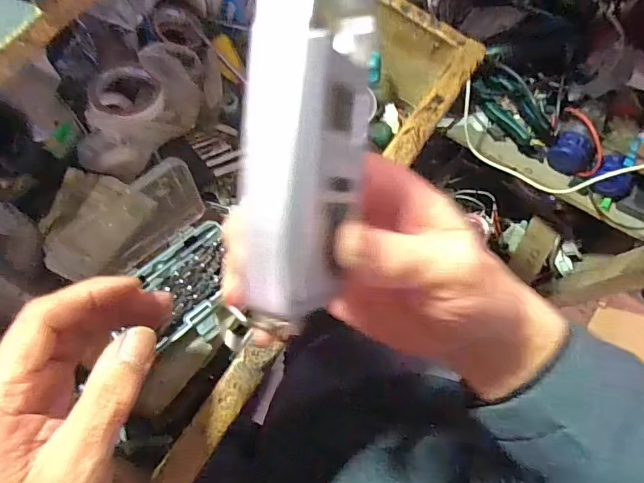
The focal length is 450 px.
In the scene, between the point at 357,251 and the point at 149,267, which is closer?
the point at 357,251

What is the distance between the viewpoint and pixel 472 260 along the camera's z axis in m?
0.187

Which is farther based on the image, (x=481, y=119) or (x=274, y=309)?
(x=481, y=119)

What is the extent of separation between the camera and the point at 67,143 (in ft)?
1.099

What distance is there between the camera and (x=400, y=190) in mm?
201

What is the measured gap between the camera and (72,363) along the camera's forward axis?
20.6 cm

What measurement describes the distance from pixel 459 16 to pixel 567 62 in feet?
0.518

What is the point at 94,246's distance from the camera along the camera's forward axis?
1.094ft

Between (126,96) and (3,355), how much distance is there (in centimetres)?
25.8

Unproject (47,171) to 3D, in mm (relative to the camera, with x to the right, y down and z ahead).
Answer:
(-222, -57, 337)

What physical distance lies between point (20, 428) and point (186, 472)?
96 millimetres

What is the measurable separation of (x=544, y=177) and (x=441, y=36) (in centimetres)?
38.5

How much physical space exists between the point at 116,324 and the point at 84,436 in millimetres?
55

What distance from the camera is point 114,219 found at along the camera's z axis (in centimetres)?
34.2

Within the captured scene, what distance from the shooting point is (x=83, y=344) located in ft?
0.689

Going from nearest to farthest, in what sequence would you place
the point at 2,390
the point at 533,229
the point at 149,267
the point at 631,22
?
the point at 2,390 → the point at 149,267 → the point at 631,22 → the point at 533,229

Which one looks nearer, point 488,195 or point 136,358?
point 136,358

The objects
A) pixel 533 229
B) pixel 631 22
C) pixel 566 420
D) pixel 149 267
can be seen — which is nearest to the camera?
pixel 566 420

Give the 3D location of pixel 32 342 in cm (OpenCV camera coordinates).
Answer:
(-12.7, 4.3, 19.0)

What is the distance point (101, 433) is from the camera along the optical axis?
18.6 cm

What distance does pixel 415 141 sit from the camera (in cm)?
31.0

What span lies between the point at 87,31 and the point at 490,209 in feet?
2.317

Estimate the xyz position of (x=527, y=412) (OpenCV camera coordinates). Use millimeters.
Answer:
(104, 86, 250)
